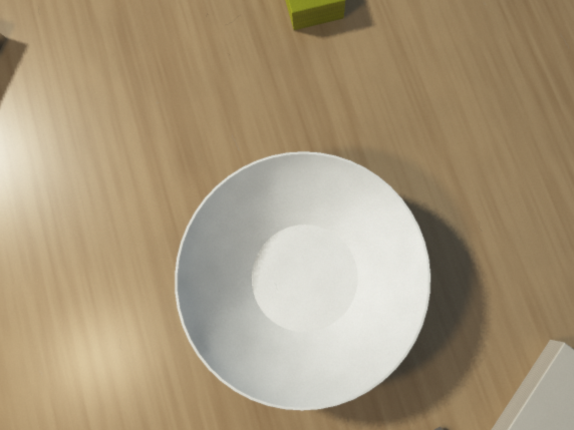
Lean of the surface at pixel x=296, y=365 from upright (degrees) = 45
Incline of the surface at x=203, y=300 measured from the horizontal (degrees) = 49
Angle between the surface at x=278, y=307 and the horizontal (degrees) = 0
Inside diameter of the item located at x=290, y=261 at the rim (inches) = 5
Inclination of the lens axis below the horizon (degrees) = 80
